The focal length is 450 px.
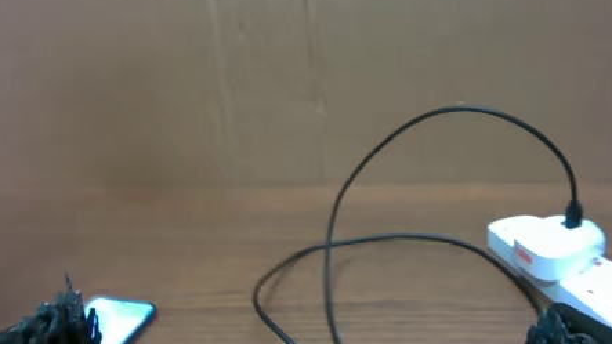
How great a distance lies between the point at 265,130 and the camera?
0.667 m

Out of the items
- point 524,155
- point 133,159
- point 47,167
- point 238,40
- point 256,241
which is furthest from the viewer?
point 47,167

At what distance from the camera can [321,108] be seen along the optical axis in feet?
2.075

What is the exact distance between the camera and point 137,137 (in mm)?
731

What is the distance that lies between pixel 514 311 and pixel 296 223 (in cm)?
27.5

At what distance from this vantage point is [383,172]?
64.2 cm

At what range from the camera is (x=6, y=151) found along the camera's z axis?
81.7 centimetres

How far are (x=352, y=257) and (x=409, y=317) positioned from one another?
0.109 metres

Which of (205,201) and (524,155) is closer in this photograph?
(524,155)

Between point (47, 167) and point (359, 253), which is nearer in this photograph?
point (359, 253)

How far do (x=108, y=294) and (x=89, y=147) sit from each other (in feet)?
1.220

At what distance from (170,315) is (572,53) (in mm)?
536

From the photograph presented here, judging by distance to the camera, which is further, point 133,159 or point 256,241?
point 133,159

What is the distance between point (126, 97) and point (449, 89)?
1.598ft

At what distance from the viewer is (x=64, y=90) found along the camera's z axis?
2.413 ft

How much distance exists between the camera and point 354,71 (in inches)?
23.62

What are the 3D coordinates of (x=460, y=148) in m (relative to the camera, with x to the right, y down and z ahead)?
(0.210, -0.032, 0.600)

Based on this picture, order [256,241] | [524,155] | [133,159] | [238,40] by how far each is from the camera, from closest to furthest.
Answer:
1. [256,241]
2. [524,155]
3. [238,40]
4. [133,159]

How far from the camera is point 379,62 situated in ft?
1.927

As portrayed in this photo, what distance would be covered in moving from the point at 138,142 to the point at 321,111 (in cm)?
31.2

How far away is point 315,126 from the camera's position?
644 mm

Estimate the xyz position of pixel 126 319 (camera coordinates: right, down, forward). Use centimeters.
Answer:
(-16.3, 13.5, 41.8)

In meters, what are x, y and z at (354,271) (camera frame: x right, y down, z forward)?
(0.050, 0.101, 0.457)
